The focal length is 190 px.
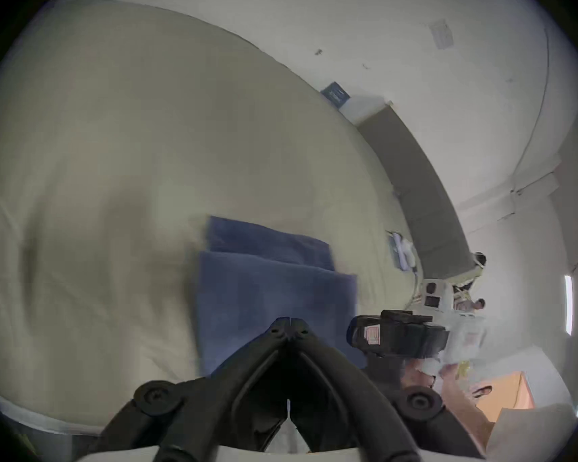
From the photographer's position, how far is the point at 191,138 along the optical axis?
0.649 ft

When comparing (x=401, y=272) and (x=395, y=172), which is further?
(x=395, y=172)

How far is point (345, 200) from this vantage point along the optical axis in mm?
451

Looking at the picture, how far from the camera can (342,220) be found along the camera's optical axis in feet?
1.31

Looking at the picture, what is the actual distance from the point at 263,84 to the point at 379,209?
566 mm

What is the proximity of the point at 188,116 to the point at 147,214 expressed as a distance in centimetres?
15.5

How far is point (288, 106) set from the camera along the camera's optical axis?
0.45 metres

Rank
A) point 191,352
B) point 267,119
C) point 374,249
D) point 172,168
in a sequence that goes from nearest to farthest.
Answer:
point 191,352
point 172,168
point 267,119
point 374,249

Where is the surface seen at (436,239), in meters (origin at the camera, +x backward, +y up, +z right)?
(-0.749, -0.032, 0.717)

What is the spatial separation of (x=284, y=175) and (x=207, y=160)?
5.25 inches

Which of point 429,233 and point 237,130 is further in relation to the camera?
point 429,233

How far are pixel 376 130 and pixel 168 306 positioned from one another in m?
1.35

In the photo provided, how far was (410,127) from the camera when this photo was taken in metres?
1.27

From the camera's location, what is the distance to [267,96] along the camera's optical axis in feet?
1.29

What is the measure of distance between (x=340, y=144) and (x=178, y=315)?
2.242 feet

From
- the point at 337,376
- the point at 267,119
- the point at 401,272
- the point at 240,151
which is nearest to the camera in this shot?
the point at 337,376

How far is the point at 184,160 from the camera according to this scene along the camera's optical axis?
181 mm

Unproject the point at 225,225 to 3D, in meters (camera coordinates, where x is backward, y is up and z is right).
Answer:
(-0.187, 0.006, -0.064)

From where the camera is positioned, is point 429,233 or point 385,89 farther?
point 385,89

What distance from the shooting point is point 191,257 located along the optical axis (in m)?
0.15

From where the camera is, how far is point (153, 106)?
16.8 centimetres

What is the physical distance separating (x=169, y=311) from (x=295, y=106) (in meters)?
0.58

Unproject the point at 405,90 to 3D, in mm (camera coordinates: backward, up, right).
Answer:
(-946, 1003, 807)
